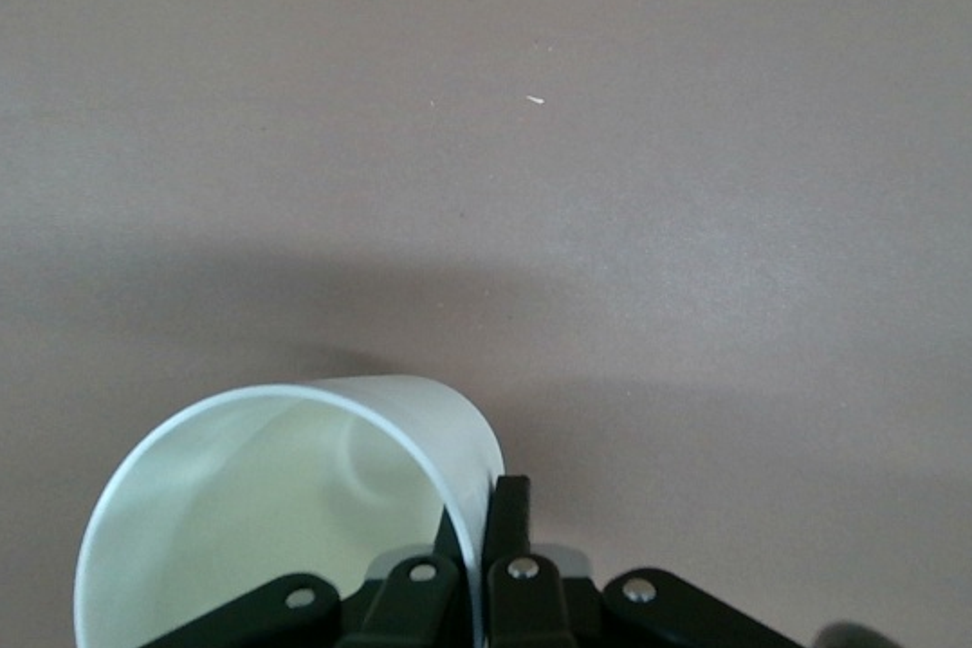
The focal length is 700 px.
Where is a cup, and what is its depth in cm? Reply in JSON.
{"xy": [267, 481], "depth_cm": 18.8}
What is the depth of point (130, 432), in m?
0.259
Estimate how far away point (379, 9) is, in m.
0.264
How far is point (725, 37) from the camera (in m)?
0.266
